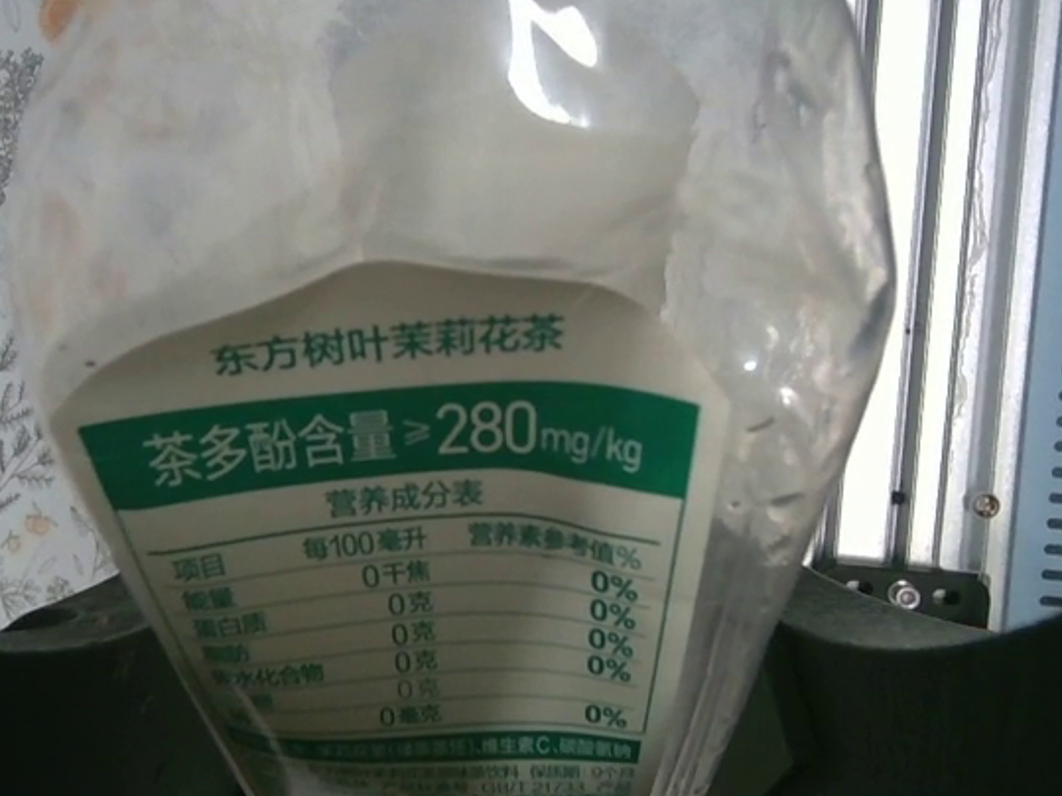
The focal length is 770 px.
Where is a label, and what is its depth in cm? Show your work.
Location: (402, 499)
Endpoints: (117, 556), (702, 556)
Size in pixels = 702 - 117 = 585 px
True size ≈ 5.2 cm
Depth = focal length × true size / size in pixels = 770 × 5.2 / 585 = 6.8 cm
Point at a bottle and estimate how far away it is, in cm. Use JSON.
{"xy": [590, 404], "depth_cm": 6.1}
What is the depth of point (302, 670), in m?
0.073
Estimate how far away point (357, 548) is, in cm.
6.7
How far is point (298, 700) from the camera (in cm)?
7.5
